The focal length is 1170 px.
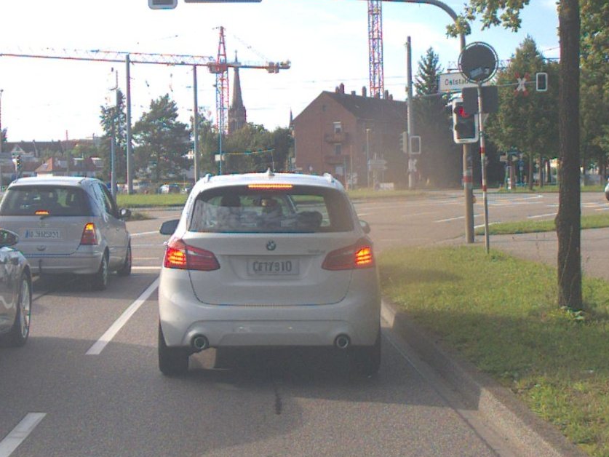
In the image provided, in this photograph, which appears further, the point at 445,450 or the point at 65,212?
the point at 65,212

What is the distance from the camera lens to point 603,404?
7.26 m

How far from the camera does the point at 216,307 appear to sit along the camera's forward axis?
29.0ft

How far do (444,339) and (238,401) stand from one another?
2.52 metres

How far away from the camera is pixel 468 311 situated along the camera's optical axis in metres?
12.0

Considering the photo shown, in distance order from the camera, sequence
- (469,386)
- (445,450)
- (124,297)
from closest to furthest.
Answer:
(445,450) < (469,386) < (124,297)

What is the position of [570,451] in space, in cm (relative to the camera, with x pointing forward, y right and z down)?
(616, 137, 109)

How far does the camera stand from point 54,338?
11.6m

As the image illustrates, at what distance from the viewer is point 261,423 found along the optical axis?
7.72 meters

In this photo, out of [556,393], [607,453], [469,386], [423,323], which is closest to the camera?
[607,453]

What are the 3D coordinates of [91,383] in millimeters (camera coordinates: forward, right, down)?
(9049, -1643, 1134)

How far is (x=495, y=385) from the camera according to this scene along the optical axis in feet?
26.6

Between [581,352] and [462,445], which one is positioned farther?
[581,352]

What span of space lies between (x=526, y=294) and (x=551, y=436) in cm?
681

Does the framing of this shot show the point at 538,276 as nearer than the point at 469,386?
No

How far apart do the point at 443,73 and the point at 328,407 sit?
64.6ft

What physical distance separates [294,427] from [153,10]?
1954 centimetres

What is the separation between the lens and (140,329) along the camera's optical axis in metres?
12.4

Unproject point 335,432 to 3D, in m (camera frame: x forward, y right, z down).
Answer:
(7.51, 0.19, 1.23)

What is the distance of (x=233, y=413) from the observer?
792 cm

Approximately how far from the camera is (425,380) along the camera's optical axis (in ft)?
30.2

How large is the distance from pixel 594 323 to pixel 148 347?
13.4 ft

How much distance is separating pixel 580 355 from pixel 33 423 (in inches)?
162
